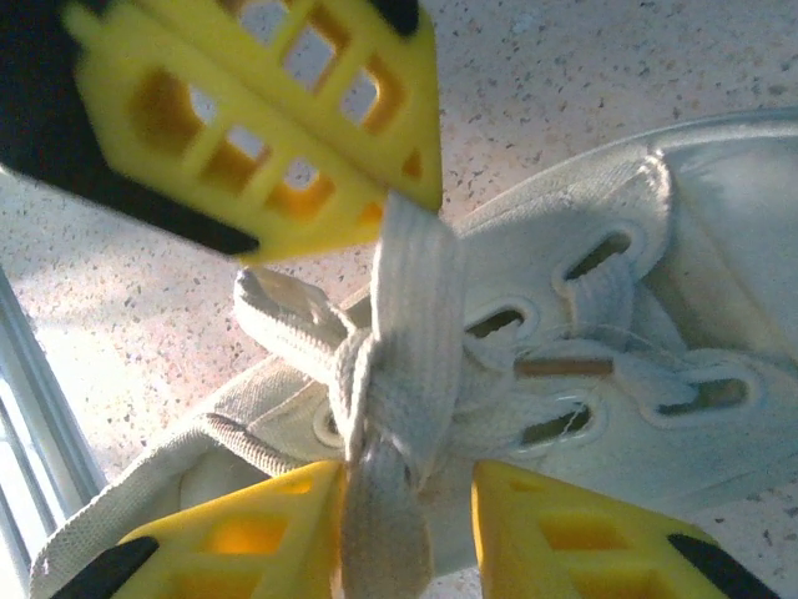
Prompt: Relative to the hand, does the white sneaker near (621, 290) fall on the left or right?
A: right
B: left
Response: A: right

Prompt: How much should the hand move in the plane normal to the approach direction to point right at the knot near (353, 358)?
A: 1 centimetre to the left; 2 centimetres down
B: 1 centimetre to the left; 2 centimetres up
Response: B: 1 centimetre to the left; 2 centimetres up

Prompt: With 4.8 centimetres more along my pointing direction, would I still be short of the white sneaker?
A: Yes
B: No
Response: B: No

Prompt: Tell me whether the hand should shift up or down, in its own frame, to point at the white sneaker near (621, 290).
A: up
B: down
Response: A: up

